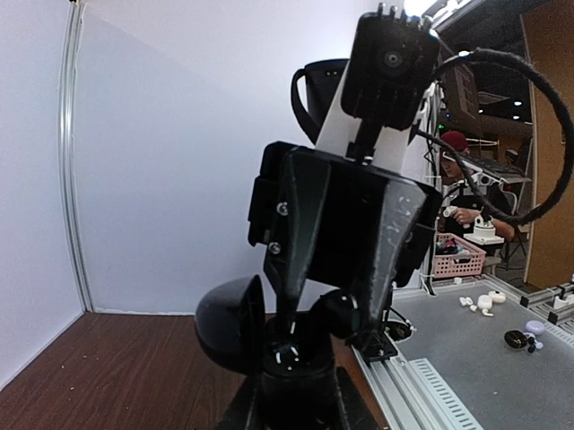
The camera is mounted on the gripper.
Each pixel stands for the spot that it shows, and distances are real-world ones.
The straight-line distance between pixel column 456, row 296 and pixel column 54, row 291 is 1108 mm.
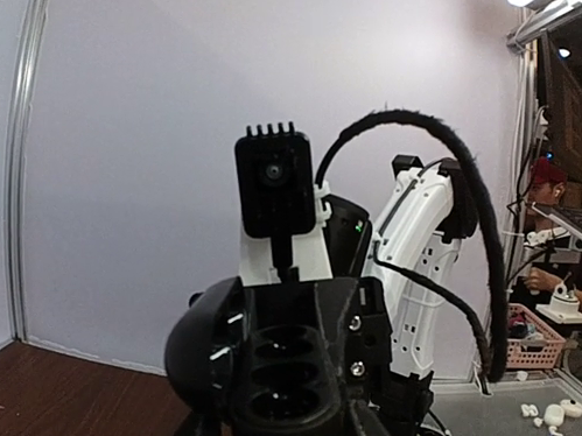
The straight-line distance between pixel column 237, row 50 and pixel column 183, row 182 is 264 mm.
